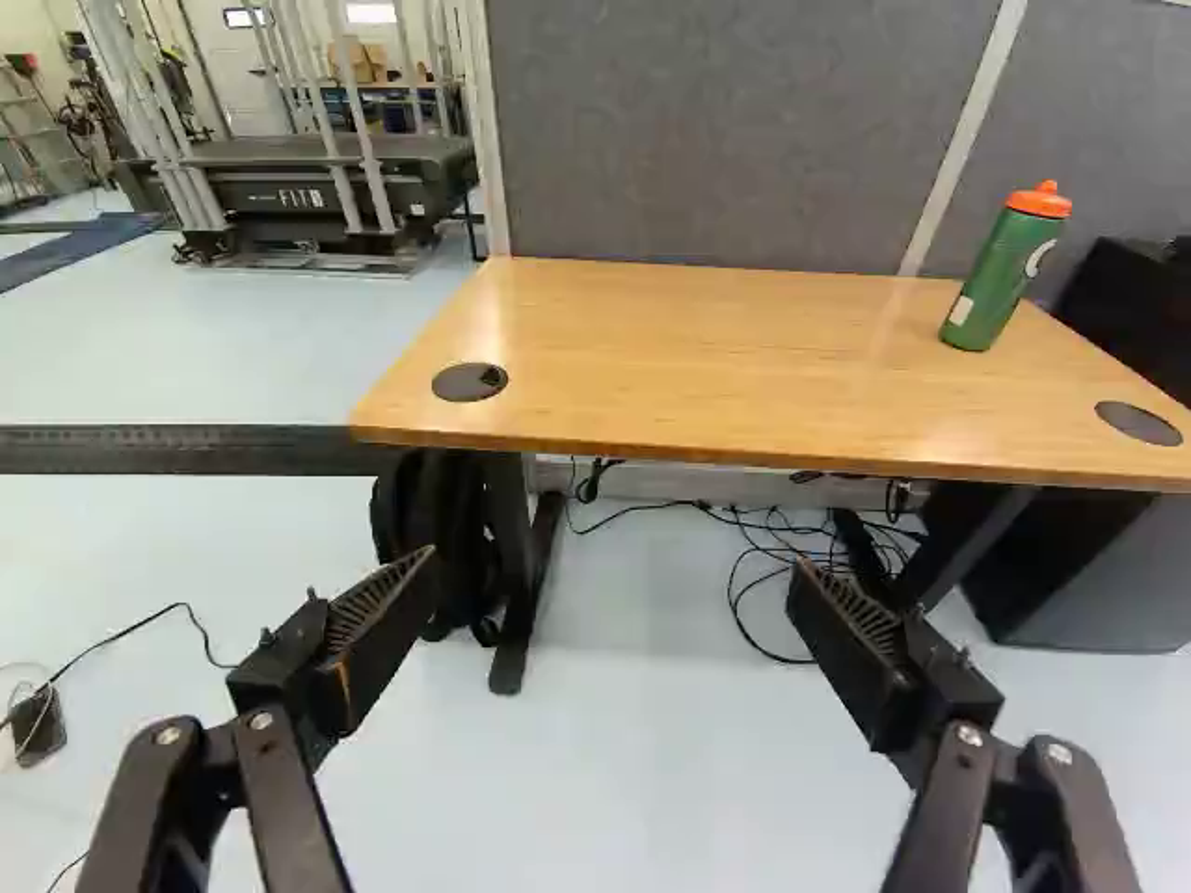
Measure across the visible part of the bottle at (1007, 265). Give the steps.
Real size ~ 7.4 cm
Opposite edges: (979, 251), (1032, 279)
Apparent size = sqrt((1032 - 979)**2 + (279 - 251)**2) = 60 px
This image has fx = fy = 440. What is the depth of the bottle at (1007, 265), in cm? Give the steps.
Distance from the camera = focal length * real size / apparent size = 440 * 7.4 / 60 = 54.3 cm
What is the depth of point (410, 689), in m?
0.951
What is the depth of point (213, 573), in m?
1.164
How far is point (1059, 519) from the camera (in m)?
0.871
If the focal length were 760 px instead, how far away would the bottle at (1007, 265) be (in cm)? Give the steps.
Distance from the camera = focal length * real size / apparent size = 760 * 7.4 / 60 = 93.7 cm
